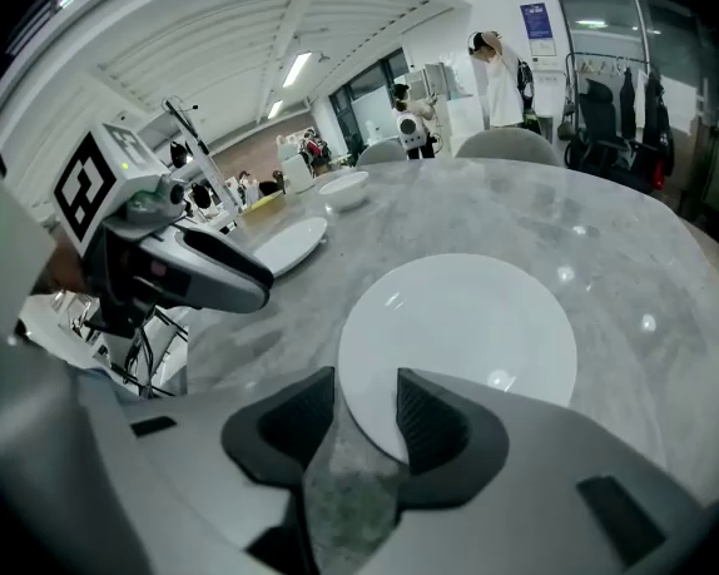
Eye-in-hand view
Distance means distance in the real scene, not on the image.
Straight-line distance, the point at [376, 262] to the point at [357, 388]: 13 centimeters.
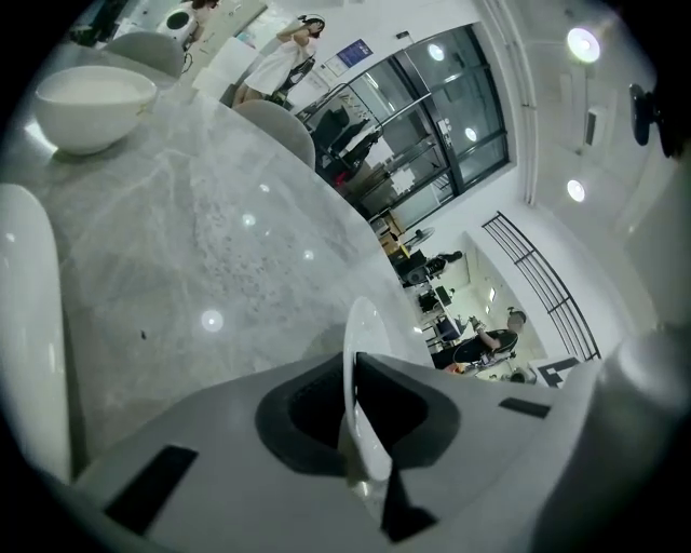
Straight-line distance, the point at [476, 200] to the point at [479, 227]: 101 centimeters.
